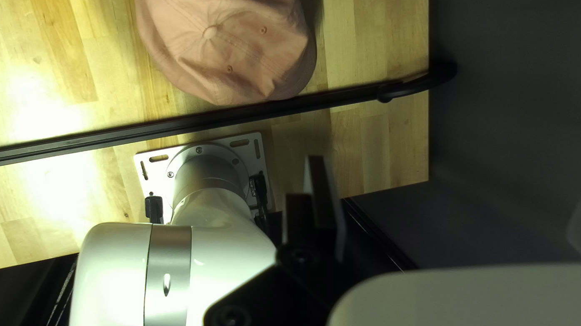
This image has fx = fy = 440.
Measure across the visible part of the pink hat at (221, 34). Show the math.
Real size ≈ 19.1 cm
Edges: (139, 34), (311, 34)
Apparent size = 311 - 139 = 172 px
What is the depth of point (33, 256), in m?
0.675
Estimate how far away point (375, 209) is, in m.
1.056
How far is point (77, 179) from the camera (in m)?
0.643
